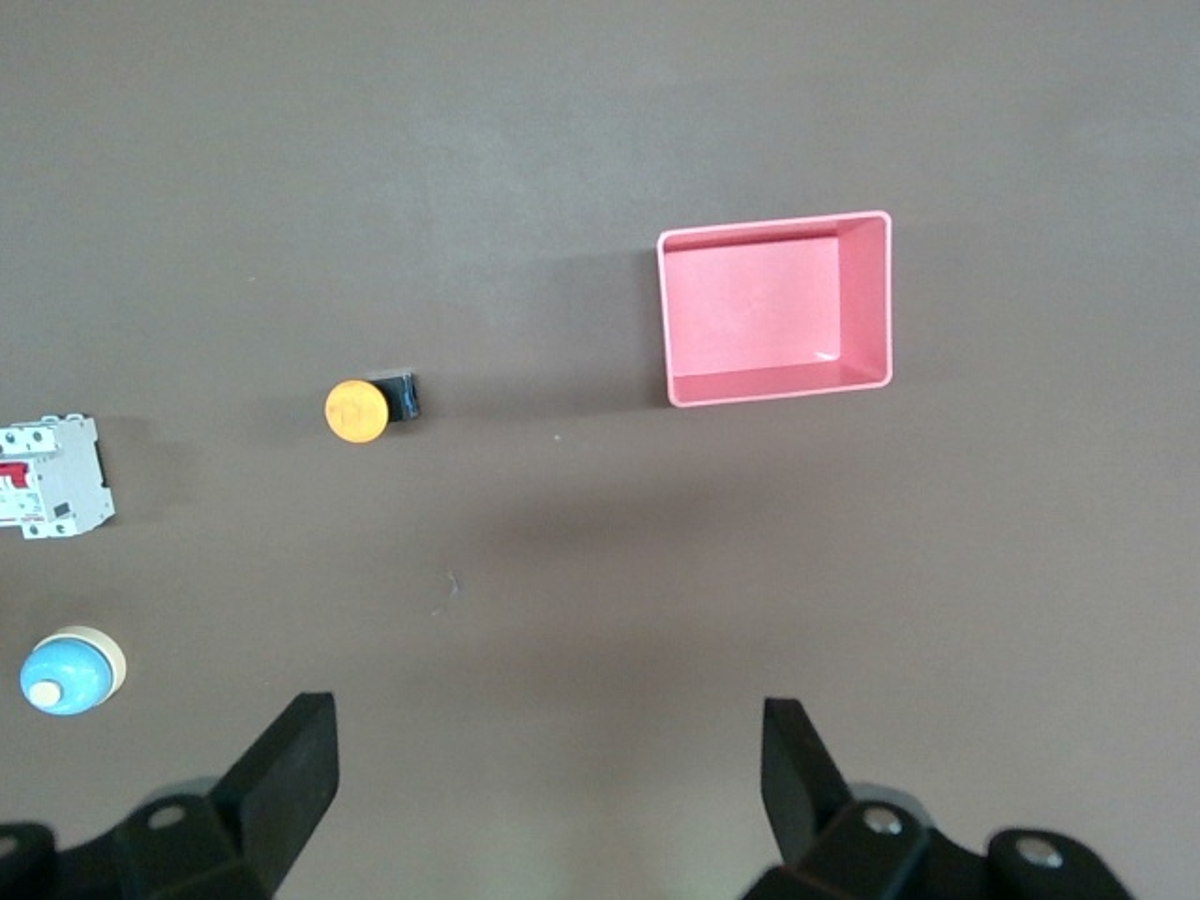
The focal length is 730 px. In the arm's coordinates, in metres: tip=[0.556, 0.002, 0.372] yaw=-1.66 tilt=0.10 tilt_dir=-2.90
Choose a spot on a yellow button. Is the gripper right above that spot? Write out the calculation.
Yellow button: pixel (357, 413)
Spot straight below the gripper: (568, 429)
Error right in the image ~ -0.128 m
Error up in the image ~ 0.027 m
Image right, in the arm's axes = (cos(yaw), sin(yaw)) = (cos(-1.66), sin(-1.66)) = (-0.089, -0.996)
Image up, in the arm's axes = (-sin(yaw), cos(yaw)) = (0.996, -0.089)
Move = error right * image right + error up * image up = -0.128 * (-0.089, -0.996) + 0.027 * (0.996, -0.089) = (0.038, 0.125) m
Goal = tip + move = (0.556, 0.002) + (0.038, 0.125) = (0.594, 0.127) m
Distance to move = sqrt(0.038**2 + 0.125**2) = 0.131 m
Lined up (within 0.02 m)? 0.131 >= 0.02, so no
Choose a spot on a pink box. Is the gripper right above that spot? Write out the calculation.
Pink box: pixel (777, 308)
Spot straight below the gripper: (568, 429)
Error right in the image ~ 0.151 m
Error up in the image ~ 0.085 m
Image right, in the arm's axes = (cos(yaw), sin(yaw)) = (cos(-1.66), sin(-1.66)) = (-0.089, -0.996)
Image up, in the arm's axes = (-sin(yaw), cos(yaw)) = (0.996, -0.089)
Move = error right * image right + error up * image up = 0.151 * (-0.089, -0.996) + 0.085 * (0.996, -0.089) = (0.071, -0.158) m
Goal = tip + move = (0.556, 0.002) + (0.071, -0.158) = (0.627, -0.156) m
Distance to move = sqrt(0.071**2 + (-0.158)**2) = 0.173 m
Lined up (within 0.02 m)? 0.173 >= 0.02, so no
